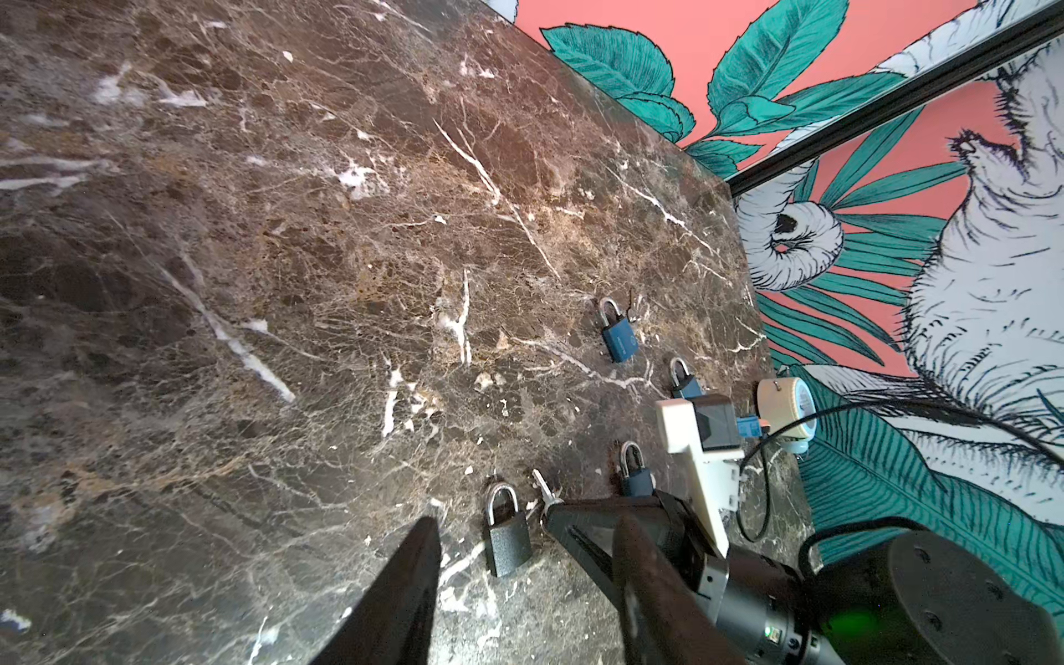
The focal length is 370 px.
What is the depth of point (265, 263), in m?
0.211
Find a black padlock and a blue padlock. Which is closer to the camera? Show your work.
Black padlock: at (507, 534), depth ≈ 25.0 cm
Blue padlock: at (618, 333), depth ≈ 37.9 cm
Comparison: 25.0 < 37.9
Answer: black padlock
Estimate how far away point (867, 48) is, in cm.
54.2
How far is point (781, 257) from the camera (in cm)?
73.5
